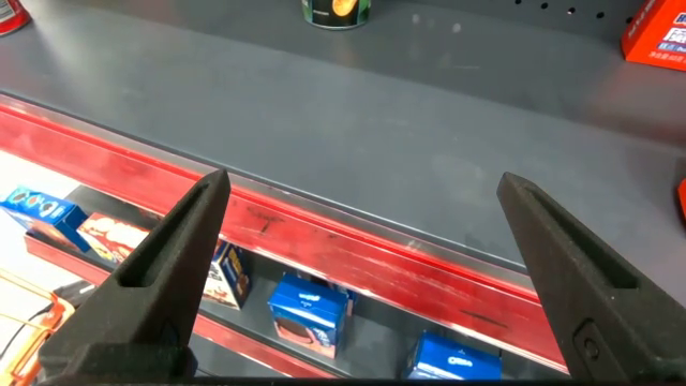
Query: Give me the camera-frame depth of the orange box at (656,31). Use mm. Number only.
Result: 272
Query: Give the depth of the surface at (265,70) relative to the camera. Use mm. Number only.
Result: 263
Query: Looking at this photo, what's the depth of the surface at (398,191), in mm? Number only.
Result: 194
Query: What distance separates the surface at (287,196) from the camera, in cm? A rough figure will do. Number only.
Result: 19
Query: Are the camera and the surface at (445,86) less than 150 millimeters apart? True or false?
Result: False.
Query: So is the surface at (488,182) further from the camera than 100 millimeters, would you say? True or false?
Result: True.
